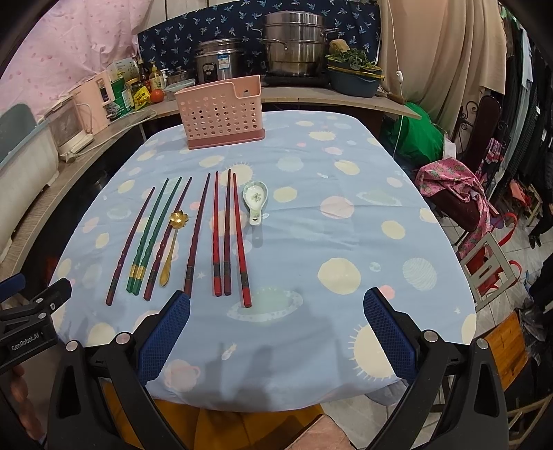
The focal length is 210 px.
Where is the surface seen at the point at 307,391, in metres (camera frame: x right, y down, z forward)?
(0.025, 0.137, 0.147)

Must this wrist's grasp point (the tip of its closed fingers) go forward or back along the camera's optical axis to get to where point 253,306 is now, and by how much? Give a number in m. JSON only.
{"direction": "forward", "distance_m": 0.076}

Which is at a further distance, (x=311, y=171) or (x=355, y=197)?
(x=311, y=171)

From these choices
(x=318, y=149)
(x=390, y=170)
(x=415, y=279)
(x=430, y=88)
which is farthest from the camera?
(x=430, y=88)

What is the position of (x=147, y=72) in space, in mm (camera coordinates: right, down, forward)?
(-742, -906, 783)

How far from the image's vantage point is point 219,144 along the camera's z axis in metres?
0.45

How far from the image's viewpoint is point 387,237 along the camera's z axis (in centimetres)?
25.3

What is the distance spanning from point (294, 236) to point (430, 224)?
21.1 centimetres

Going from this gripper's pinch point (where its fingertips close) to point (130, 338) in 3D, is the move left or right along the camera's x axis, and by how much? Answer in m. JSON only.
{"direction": "left", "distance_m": 0.059}

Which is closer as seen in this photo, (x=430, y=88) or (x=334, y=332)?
(x=334, y=332)

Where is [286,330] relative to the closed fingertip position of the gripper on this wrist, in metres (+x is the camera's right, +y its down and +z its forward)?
(0.007, 0.056, 0.058)

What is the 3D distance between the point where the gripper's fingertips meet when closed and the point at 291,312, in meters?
0.08

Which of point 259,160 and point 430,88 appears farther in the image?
point 430,88

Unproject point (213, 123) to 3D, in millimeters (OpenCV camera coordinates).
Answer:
(-140, -237, 410)

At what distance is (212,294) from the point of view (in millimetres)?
215

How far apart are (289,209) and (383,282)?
0.16 metres

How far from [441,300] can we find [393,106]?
78.3cm

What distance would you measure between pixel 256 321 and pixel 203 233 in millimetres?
140

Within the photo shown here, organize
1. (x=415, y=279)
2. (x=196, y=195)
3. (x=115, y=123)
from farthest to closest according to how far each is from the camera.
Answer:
(x=115, y=123) → (x=196, y=195) → (x=415, y=279)

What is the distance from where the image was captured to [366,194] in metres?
0.31

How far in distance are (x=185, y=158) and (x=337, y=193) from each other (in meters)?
0.33

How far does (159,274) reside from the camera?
9.17 inches

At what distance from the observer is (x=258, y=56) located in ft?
3.02

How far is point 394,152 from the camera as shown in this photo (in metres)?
0.86

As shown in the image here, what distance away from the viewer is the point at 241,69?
31.94 inches

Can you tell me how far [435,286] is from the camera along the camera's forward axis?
20.1 cm

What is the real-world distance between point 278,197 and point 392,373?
0.27m
